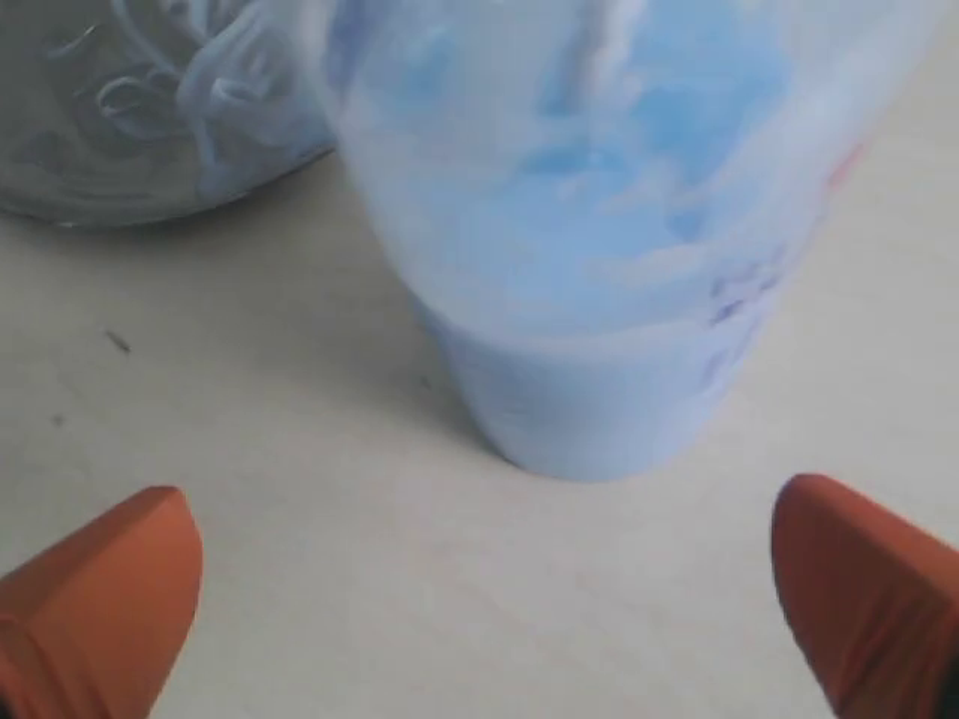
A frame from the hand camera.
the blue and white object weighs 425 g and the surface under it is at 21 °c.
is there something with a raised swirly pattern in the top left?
yes, there is
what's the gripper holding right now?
nothing, it's open and empty
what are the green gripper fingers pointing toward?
the fingers are orange, not green, and they point toward the blue and white object
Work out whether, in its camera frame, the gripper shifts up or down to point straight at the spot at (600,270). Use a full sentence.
In the camera picture, the jaws need to travel toward the spot at (600,270) by going up.
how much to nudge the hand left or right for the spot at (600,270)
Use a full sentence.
The side-to-side move that centers the gripper on the spot at (600,270) is 1.5 centimeters to the right.
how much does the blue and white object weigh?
425 g
